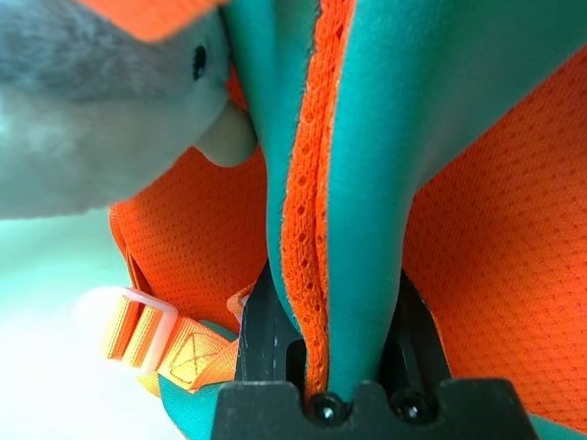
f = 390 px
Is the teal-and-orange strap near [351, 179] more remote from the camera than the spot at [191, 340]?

no

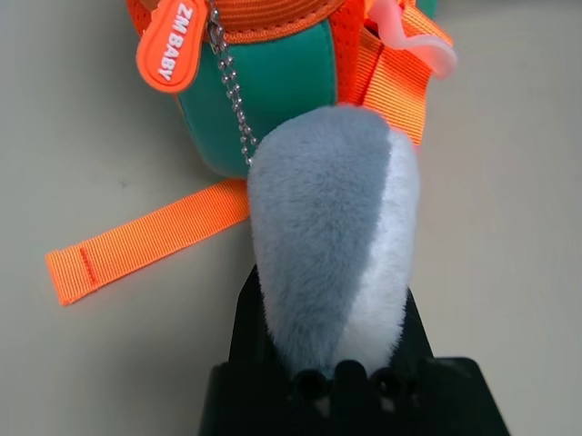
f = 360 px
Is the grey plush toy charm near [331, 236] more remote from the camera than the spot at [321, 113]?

no

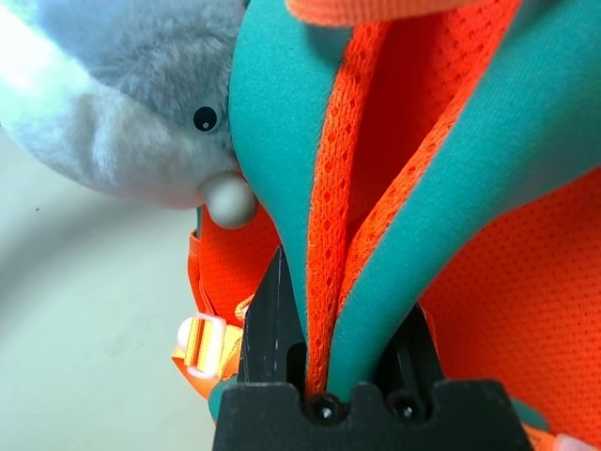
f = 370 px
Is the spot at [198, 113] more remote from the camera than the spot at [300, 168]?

yes

